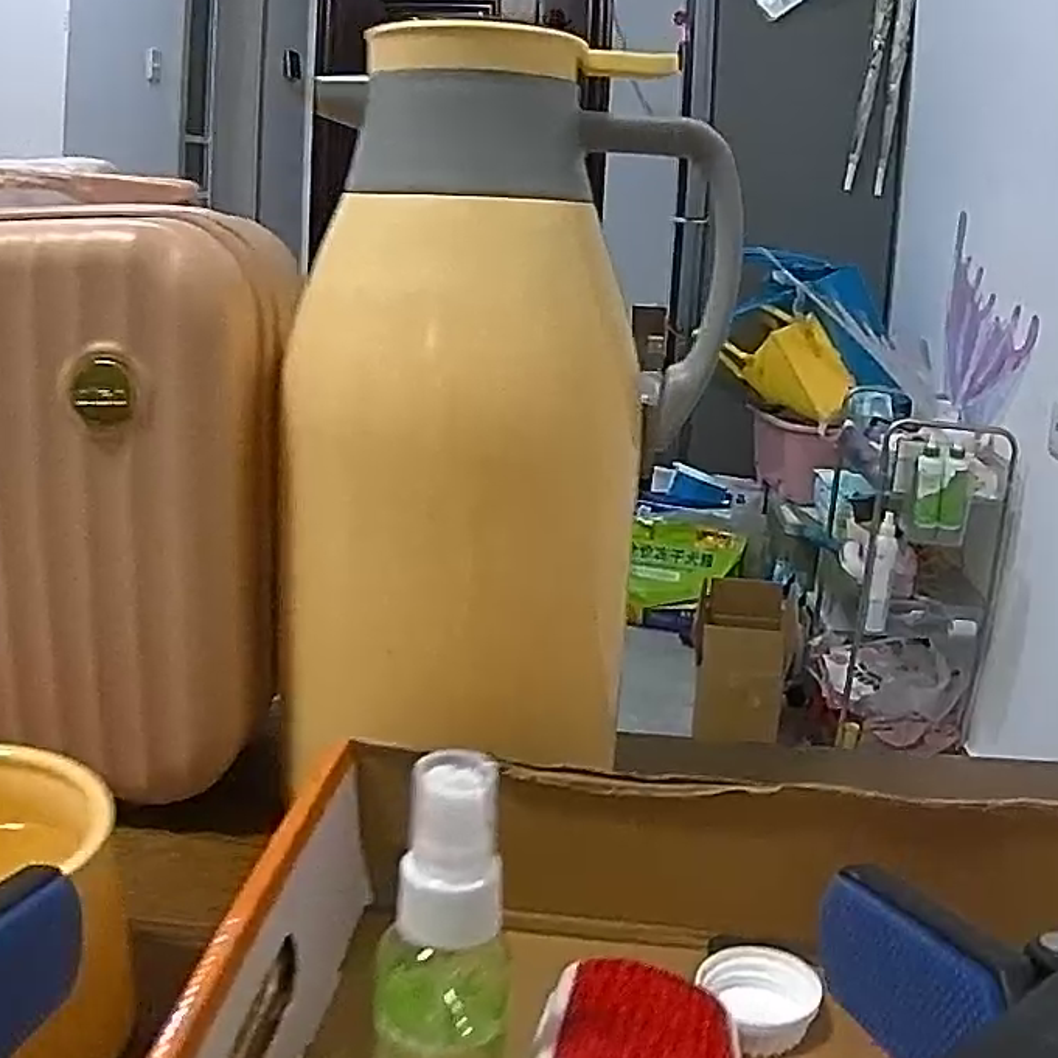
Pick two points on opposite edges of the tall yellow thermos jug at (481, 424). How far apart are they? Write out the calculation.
Real size ≈ 13.9 cm
Edges: (281, 373), (643, 467)
Apparent size = sqrt((643 - 281)^2 + (467 - 373)^2) = 374 px
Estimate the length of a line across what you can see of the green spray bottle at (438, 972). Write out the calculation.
Real size ≈ 3.0 cm
Edges: (375, 972), (509, 974)
Apparent size = sqrt((509 - 375)^2 + (974 - 972)^2) = 134 px
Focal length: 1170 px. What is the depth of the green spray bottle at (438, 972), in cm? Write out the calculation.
Depth = focal length * real size / apparent size = 1170 * 3.0 / 134 = 26.2 cm
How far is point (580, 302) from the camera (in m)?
0.401
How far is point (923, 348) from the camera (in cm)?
241.9
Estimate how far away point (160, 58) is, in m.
2.934
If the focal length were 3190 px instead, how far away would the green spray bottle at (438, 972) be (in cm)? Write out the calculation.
Depth = focal length * real size / apparent size = 3190 * 3.0 / 134 = 71.4 cm
